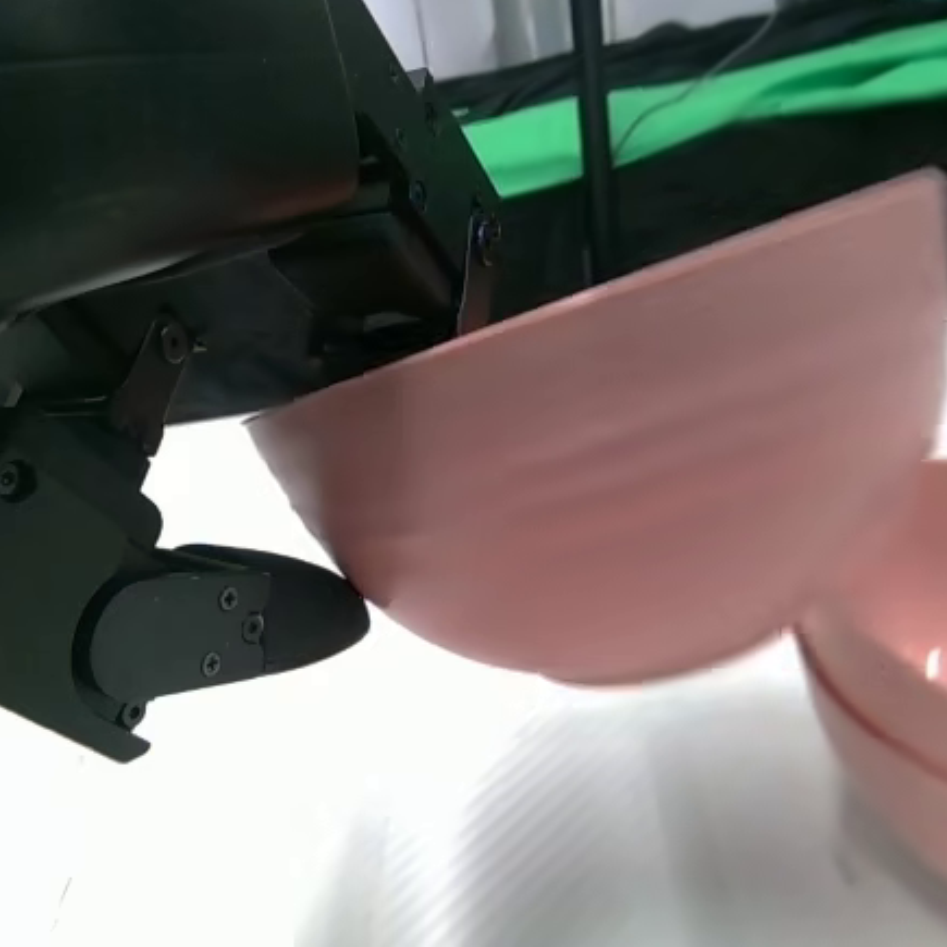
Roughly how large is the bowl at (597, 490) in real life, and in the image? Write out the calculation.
True span ~ 8.2 cm
Edge pixels: (356, 583), (946, 370)
Span in the image = sqrt((946 - 356)**2 + (583 - 370)**2) = 627 px
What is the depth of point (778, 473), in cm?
10.1
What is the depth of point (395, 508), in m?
0.11
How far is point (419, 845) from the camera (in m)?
0.24
